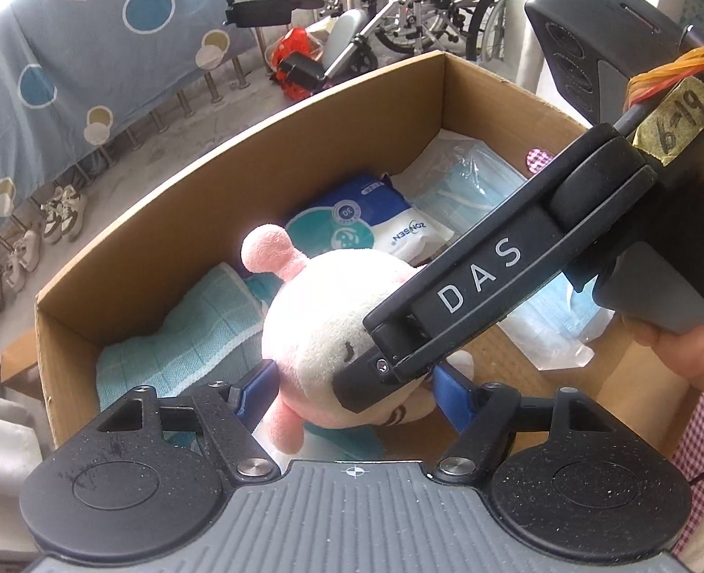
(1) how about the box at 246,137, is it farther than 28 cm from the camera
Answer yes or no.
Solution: No
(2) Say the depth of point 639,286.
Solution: 7.9 cm
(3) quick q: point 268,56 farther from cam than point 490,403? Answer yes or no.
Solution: Yes
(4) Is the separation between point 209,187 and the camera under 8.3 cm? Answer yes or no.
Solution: No
